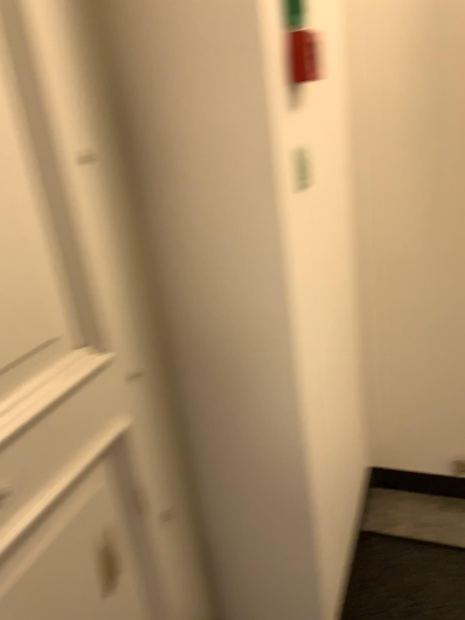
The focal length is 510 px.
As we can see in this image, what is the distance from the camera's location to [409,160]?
154cm

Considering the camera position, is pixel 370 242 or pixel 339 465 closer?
pixel 339 465

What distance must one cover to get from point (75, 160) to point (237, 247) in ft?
1.17

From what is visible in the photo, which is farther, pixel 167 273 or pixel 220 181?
pixel 167 273

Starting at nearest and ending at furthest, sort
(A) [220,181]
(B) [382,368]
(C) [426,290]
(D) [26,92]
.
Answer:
(D) [26,92] < (A) [220,181] < (C) [426,290] < (B) [382,368]

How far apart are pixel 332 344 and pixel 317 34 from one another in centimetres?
70

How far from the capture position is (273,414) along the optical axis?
114 centimetres

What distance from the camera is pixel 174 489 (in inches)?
44.1

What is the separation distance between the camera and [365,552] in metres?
1.68

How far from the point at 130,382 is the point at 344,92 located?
3.34 feet

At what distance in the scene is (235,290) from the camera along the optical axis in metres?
1.05

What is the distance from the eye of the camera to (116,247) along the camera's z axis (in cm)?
92

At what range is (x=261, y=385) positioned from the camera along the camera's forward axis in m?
1.12

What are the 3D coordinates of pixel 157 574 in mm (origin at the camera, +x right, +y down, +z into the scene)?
(-157, 574, 1086)

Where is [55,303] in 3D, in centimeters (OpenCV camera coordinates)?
(-27, 0, 79)

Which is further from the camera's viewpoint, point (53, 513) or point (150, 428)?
point (150, 428)

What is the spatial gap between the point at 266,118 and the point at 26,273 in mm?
483

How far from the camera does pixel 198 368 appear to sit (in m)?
1.14

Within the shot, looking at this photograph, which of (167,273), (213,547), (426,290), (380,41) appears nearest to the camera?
(167,273)

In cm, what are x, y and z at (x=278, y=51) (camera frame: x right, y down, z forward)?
(8, -44, 90)

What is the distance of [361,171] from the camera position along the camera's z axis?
1.61 metres

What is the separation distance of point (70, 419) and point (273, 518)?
0.65 meters

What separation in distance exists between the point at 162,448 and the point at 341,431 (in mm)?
562
